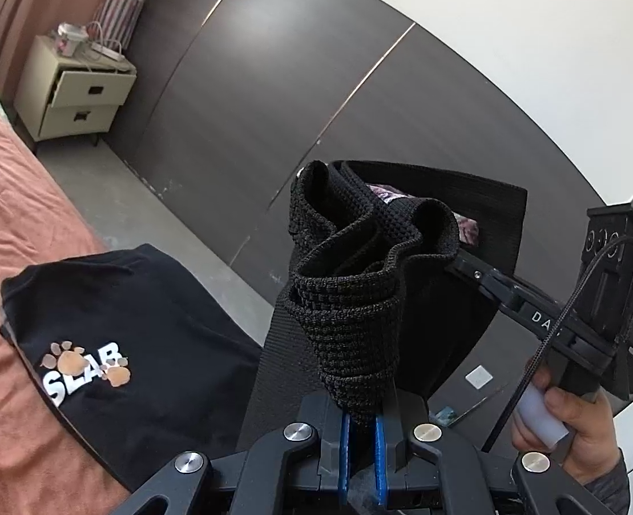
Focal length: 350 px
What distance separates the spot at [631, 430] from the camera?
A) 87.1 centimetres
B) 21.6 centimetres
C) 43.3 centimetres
A
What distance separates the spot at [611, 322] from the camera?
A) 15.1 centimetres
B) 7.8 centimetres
A
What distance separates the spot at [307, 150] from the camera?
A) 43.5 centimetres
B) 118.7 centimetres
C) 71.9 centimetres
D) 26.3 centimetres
B
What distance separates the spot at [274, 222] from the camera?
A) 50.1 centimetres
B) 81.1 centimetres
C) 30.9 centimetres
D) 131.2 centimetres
D
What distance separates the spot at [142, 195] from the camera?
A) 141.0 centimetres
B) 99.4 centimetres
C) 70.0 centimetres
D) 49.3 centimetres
A
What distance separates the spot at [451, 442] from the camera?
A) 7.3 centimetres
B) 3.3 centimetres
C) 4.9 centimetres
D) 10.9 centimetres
A
